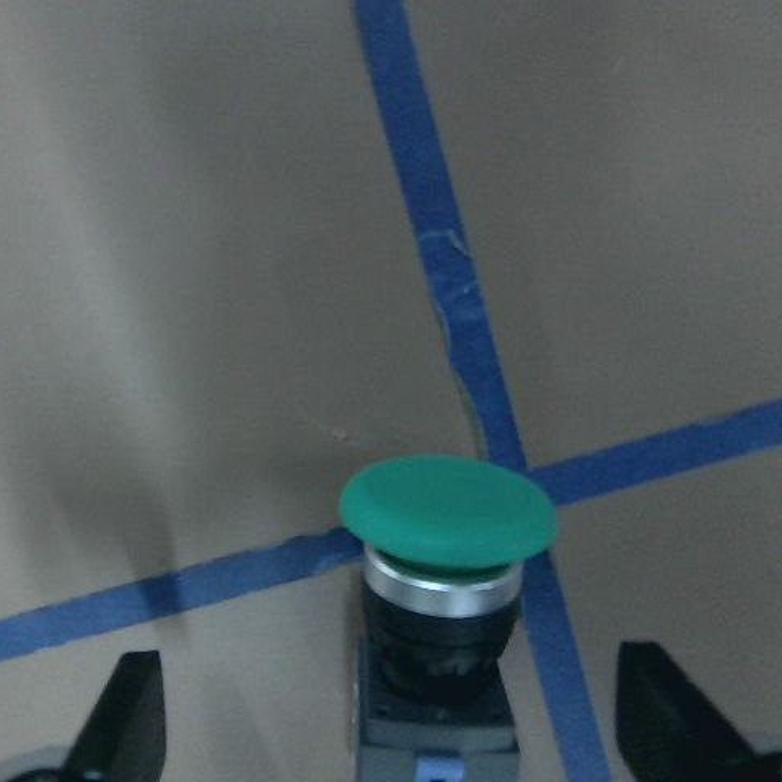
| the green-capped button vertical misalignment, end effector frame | Up by 4.0 cm. |
